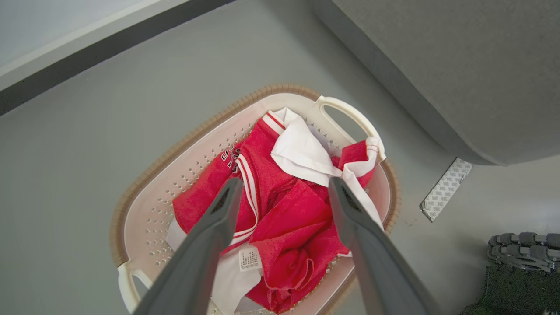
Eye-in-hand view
Could you estimate how far the clothing seen at <284, 218> is from the camera? Write numbers in words.
Twenty-six centimetres
Which is closer: the basket seen at <149, 205>, the spot at <92, 90>?
The basket seen at <149, 205>
How much more distant from the viewpoint is the spot at <415, 200> than the spot at <252, 190>? Write numbers in words.
Sixteen centimetres
